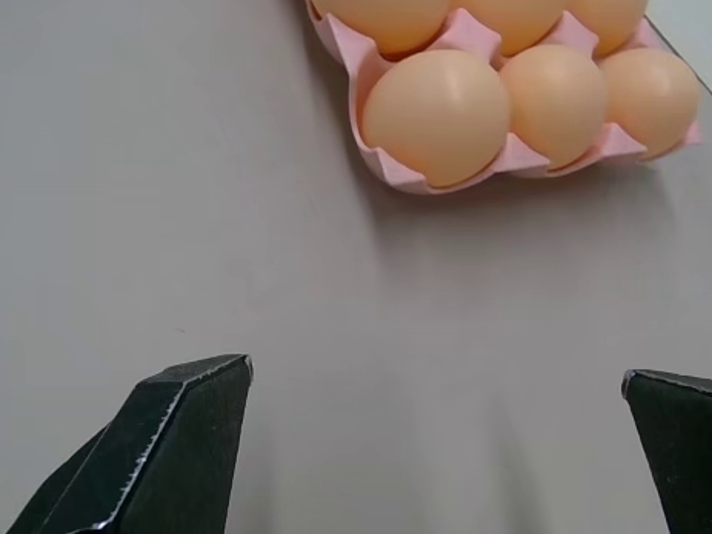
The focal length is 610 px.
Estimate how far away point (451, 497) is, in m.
0.17
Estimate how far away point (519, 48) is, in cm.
20.7
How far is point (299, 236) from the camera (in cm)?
18.5
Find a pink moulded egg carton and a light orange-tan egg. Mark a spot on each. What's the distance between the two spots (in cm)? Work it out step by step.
Pink moulded egg carton: at (356, 51), depth ≈ 17.8 cm
Light orange-tan egg: at (554, 83), depth ≈ 18.7 cm
Gap in the image plane ≈ 6.1 cm
Depth gap = 18.7 − 17.8 = 0.9 cm
Total distance = √(gap in the image plane² + depth gap²) = √(6.1² + 0.9²) = 6.2 cm
